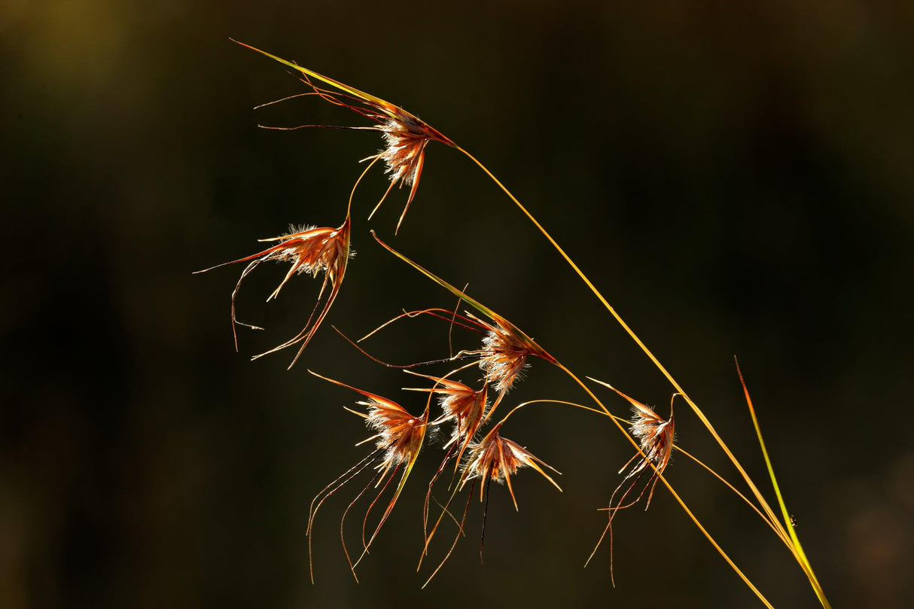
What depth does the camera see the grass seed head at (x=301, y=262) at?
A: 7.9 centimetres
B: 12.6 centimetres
B
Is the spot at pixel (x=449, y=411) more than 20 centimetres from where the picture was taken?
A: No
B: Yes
A
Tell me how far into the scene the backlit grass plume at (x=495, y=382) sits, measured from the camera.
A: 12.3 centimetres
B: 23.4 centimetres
A
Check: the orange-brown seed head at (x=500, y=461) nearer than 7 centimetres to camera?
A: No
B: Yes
A
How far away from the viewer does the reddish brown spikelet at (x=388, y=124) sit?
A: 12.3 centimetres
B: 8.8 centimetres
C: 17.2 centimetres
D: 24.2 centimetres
A
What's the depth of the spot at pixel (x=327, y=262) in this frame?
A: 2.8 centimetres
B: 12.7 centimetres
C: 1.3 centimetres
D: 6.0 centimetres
B
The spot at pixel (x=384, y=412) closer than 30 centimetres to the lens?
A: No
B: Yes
B
